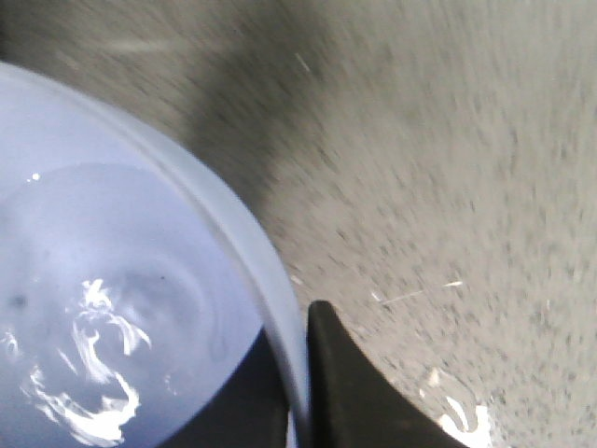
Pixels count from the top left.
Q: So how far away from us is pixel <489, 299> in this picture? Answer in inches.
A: Around 7.9 inches.
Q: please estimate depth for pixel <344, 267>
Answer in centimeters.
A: Around 20.7 centimeters.
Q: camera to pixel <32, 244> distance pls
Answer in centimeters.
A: Around 14.2 centimeters.
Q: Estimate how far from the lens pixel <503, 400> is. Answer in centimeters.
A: Around 20.3 centimeters.
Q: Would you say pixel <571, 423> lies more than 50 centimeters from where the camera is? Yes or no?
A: No.
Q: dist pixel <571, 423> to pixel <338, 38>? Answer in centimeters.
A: Around 19.7 centimeters.
